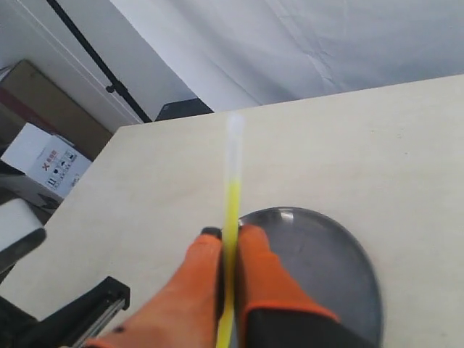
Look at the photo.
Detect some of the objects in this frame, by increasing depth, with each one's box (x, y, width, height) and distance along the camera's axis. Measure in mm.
1. dark gray plate: [240, 207, 143, 140]; 391 mm
2. white curtain: [111, 0, 353, 111]; 779 mm
3. white cardboard box: [0, 123, 91, 89]; 1370 mm
4. brown cardboard box: [0, 60, 112, 100]; 1553 mm

